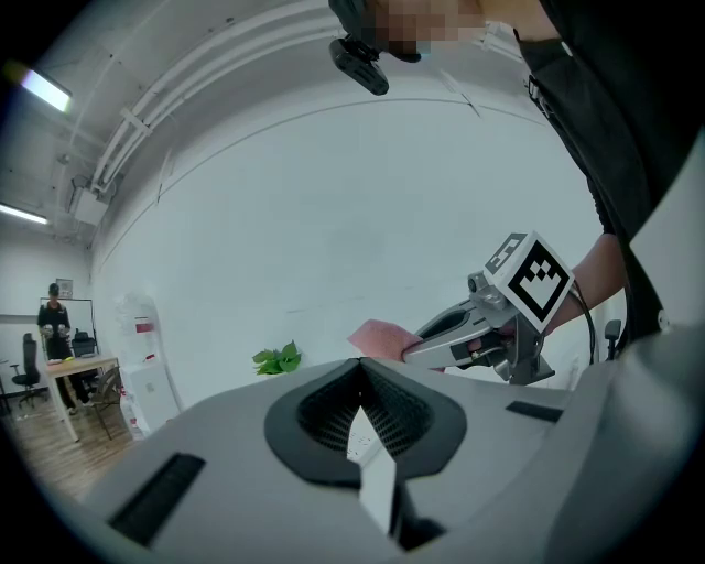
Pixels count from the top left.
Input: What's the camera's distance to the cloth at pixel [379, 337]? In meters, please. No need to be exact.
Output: 0.21
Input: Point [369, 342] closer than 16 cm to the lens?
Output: no
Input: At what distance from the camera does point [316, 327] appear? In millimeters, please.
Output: 622
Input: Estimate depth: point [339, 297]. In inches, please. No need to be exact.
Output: 24
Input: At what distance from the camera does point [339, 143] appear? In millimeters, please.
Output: 652
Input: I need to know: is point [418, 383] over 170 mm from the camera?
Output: no
